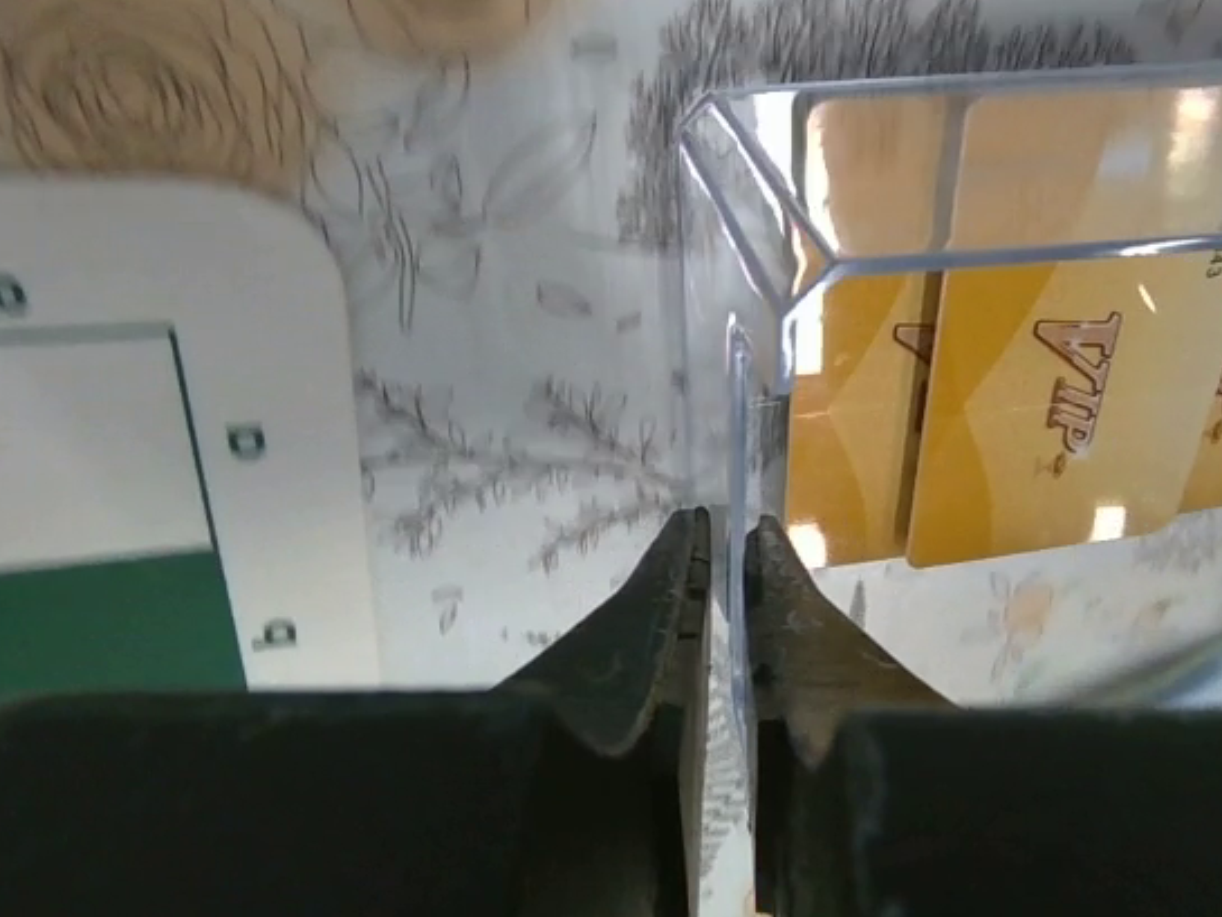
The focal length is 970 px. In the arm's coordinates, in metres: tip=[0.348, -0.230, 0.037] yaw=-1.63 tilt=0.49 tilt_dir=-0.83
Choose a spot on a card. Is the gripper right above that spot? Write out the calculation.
Card: pixel (1081, 346)
Spot straight below the gripper: (677, 452)
Error right in the image ≈ 0.063 m
Error up in the image ≈ 0.021 m
Image right, in the arm's axes = (cos(yaw), sin(yaw)) = (cos(-1.63), sin(-1.63)) = (-0.059, -0.998)
Image up, in the arm's axes = (-sin(yaw), cos(yaw)) = (0.998, -0.059)
Move = error right * image right + error up * image up = 0.063 * (-0.059, -0.998) + 0.021 * (0.998, -0.059) = (0.017, -0.064) m
Goal = tip + move = (0.348, -0.230) + (0.017, -0.064) = (0.365, -0.294) m
Length of the move = sqrt(0.017^2 + (-0.064)^2) = 0.066 m
Lined up (within 0.02 m)? 0.066 >= 0.02, so no
